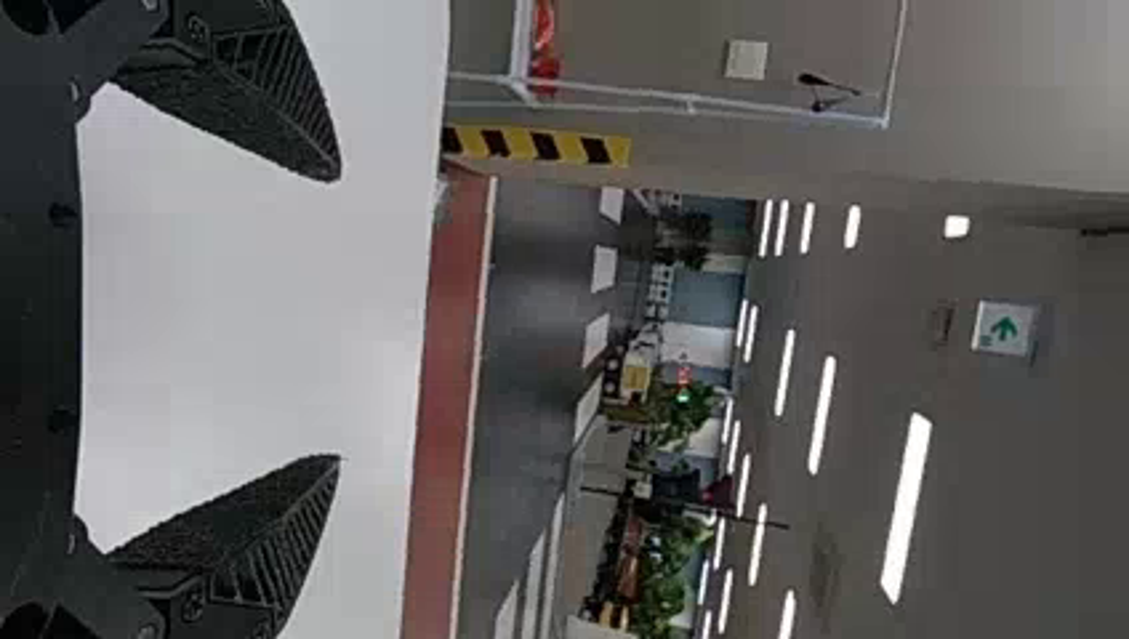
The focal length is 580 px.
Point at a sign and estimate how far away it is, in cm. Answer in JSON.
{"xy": [1005, 328], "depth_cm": 264.3}
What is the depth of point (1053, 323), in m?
2.582
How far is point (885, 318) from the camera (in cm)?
479.9
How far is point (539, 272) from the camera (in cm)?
437.7
